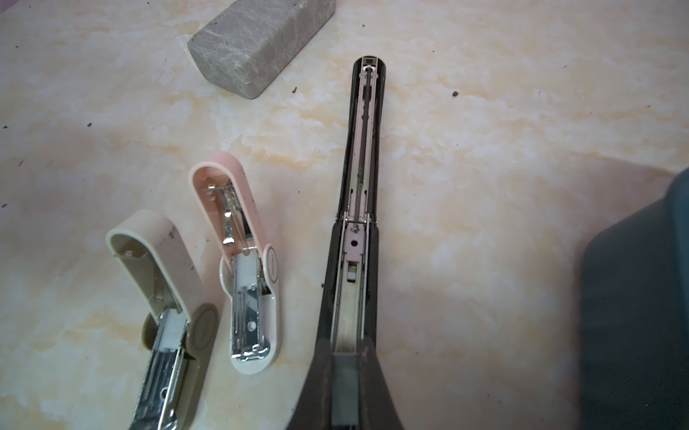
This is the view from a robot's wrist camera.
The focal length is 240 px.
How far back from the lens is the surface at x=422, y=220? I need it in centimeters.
17.1 cm
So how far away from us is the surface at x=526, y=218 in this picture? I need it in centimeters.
16.9 cm
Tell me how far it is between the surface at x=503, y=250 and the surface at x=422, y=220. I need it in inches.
2.2 in
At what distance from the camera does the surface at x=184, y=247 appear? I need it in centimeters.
11.8 cm
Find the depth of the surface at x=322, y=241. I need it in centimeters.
16.8 cm
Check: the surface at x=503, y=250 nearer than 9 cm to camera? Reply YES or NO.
NO
